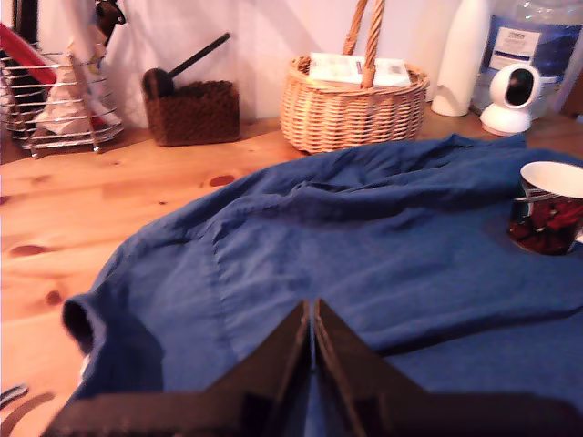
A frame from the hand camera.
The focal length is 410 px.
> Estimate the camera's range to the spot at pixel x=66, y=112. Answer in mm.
approximately 554 millimeters
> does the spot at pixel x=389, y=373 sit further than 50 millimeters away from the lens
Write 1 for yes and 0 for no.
1
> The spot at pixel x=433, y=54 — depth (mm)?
approximately 800 millimeters
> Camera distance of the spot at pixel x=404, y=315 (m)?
approximately 0.36 meters
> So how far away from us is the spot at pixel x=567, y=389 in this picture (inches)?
approximately 12 inches
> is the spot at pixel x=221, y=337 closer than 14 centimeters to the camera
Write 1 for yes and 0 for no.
0
